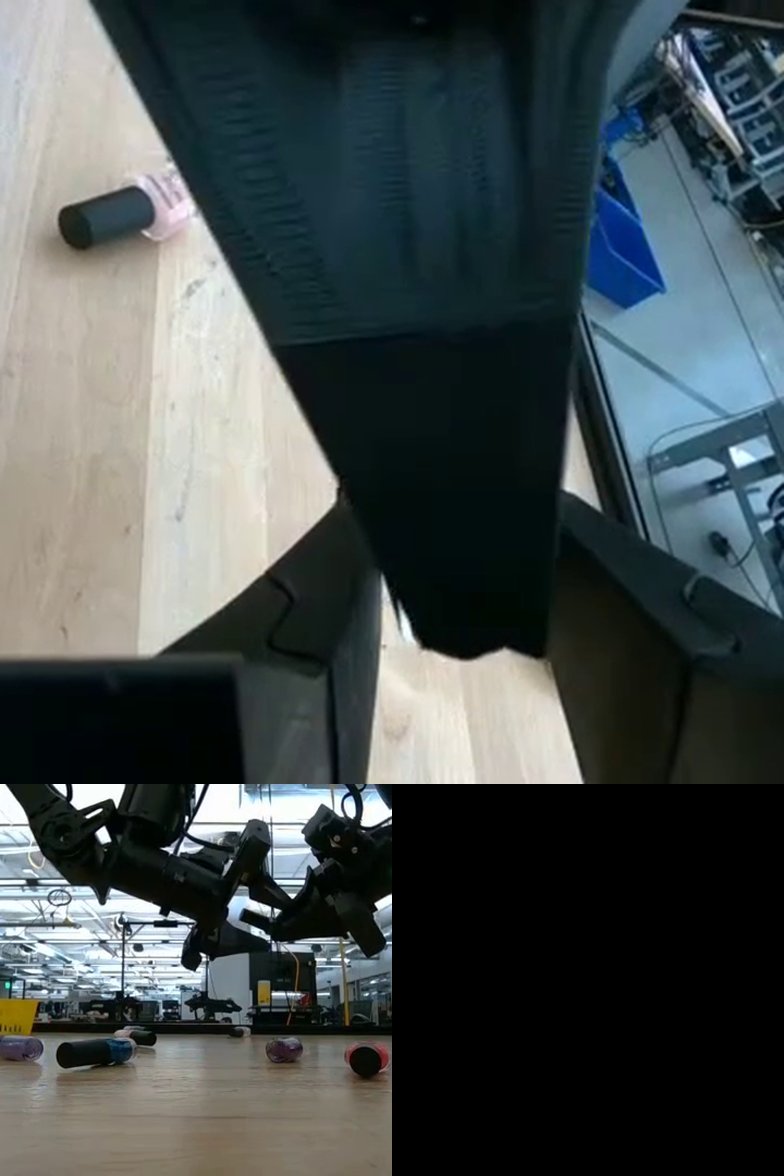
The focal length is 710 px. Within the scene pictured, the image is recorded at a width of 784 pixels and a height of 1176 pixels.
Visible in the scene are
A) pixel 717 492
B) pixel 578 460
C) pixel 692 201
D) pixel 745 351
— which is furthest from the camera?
pixel 692 201

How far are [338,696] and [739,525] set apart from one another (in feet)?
11.246

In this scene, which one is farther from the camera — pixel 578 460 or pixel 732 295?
pixel 732 295

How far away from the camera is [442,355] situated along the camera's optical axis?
6.2 cm

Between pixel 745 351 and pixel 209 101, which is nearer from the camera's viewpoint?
pixel 209 101

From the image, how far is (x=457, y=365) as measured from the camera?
62 mm

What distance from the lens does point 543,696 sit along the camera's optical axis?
31.5cm

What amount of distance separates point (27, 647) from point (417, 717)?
14.2 cm

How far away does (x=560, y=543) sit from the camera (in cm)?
8.6

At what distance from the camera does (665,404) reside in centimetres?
311.3

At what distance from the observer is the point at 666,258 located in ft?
13.623

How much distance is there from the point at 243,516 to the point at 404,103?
0.205 meters

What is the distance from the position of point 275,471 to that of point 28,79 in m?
0.170

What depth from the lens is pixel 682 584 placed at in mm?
72

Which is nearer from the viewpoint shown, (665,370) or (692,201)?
(665,370)

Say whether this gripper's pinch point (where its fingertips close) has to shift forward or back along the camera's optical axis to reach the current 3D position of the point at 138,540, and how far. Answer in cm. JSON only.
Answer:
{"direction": "forward", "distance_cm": 10.0}

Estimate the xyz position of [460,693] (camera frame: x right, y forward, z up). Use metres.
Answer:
(0.027, 0.279, -0.120)

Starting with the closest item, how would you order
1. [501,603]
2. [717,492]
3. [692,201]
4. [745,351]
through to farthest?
[501,603] → [717,492] → [745,351] → [692,201]

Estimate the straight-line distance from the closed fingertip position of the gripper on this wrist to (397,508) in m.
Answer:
0.042

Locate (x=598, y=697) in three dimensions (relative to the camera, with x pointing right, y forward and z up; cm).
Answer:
(2.3, 7.7, -3.4)

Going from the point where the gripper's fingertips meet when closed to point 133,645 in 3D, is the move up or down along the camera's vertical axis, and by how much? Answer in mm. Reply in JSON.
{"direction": "down", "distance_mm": 51}

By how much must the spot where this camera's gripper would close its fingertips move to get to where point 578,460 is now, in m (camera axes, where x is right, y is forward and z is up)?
(0.106, 0.328, -0.023)

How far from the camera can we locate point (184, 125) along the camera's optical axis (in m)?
0.052

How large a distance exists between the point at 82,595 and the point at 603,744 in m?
0.159

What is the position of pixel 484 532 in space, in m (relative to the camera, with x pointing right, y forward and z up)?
(0.009, 0.070, -0.014)

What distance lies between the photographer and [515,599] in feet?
0.250

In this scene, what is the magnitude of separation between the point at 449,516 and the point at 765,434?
108.60 inches
